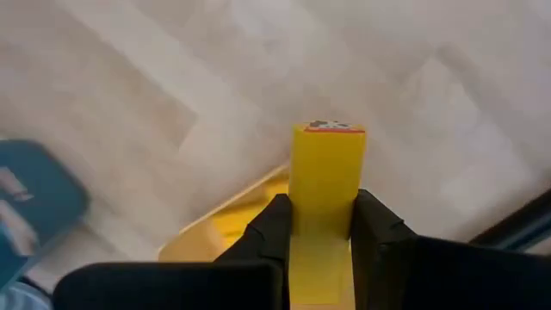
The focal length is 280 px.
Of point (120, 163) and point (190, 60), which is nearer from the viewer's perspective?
point (190, 60)

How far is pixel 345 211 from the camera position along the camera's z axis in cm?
9.6

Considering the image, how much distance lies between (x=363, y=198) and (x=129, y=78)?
27.8 centimetres

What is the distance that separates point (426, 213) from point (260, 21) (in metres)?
0.23

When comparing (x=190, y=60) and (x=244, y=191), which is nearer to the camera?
(x=190, y=60)

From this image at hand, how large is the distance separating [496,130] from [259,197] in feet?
0.73

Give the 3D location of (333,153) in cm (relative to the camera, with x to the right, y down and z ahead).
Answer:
(1.8, -0.1, 8.9)

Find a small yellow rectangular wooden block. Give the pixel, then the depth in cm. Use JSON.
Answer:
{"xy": [325, 176], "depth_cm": 9.3}

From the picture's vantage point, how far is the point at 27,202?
11.37 inches

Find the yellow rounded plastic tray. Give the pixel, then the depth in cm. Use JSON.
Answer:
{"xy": [225, 214], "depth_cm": 30.8}

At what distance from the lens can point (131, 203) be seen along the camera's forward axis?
34.3 cm

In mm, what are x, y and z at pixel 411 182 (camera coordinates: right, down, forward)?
(126, 25, 260)

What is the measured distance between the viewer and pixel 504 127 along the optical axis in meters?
0.23

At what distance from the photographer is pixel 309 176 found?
93 millimetres

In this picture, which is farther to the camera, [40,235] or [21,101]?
[21,101]

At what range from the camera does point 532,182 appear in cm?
23.8

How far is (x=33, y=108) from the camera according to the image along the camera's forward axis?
1.059 ft

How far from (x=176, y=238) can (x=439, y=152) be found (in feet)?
0.96

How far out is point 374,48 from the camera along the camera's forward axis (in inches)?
8.98
